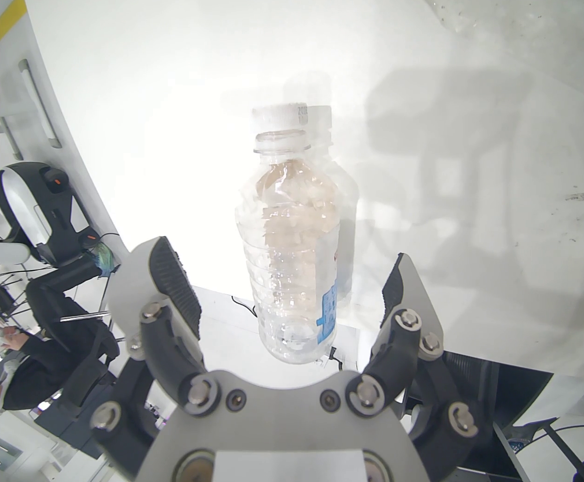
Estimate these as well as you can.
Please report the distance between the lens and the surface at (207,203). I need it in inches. 8.1 in
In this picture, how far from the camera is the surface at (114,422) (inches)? 2.3 in
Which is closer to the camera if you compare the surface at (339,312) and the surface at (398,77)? the surface at (398,77)
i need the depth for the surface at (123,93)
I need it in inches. 6.9 in
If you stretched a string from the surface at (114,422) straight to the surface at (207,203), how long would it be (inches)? 6.9 in
